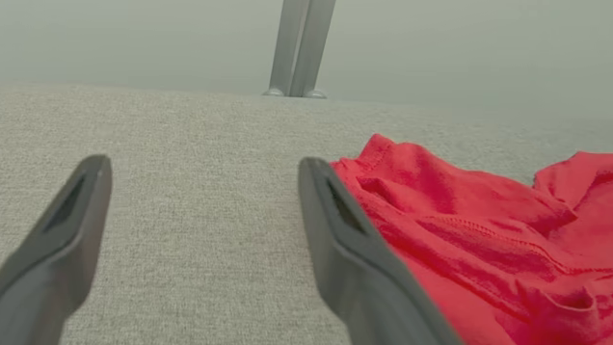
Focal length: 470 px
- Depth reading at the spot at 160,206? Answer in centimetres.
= 27.3
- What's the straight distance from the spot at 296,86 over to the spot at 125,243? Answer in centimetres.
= 56.8
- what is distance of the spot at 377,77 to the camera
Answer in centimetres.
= 79.9
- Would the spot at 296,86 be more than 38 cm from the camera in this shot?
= yep
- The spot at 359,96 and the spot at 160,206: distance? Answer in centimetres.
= 58.5
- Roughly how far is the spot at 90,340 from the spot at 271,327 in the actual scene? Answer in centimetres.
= 8.3
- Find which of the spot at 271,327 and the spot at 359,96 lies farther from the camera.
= spot at 359,96
